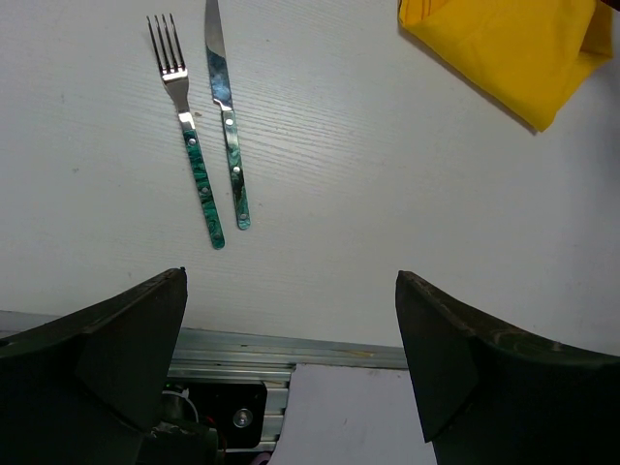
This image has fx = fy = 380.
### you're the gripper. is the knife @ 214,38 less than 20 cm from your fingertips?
no

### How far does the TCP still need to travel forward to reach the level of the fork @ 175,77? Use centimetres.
Depth-wise, along the approach, the fork @ 175,77 lies in front of the fingers by 25 cm.

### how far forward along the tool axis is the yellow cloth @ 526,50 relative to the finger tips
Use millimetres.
Along the gripper's pointing direction, the yellow cloth @ 526,50 lies ahead of the fingertips by 351 mm.

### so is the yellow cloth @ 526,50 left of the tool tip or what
no

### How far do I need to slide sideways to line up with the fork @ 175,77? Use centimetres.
Relative to the jaws, the side-to-side position of the fork @ 175,77 is 11 cm left.

